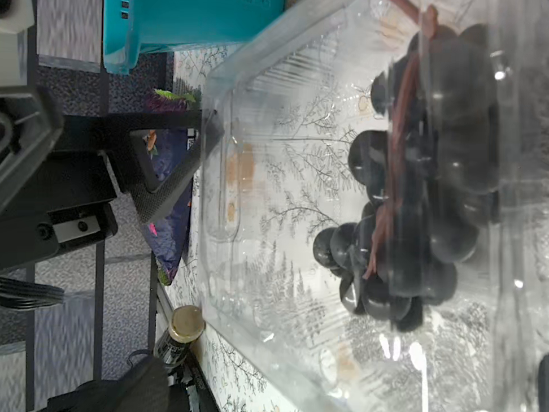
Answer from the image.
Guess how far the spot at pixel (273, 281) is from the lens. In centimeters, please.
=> About 31.4 cm from the camera.
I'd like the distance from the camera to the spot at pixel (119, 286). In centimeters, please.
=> Estimated at 77.1 cm.
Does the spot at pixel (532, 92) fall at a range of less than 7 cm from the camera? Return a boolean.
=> false
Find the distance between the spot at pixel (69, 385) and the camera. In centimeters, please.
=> The spot at pixel (69, 385) sits about 77.6 cm away.
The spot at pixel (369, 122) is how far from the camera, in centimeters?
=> 19.4 cm from the camera.
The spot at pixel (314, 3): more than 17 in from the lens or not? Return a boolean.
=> false
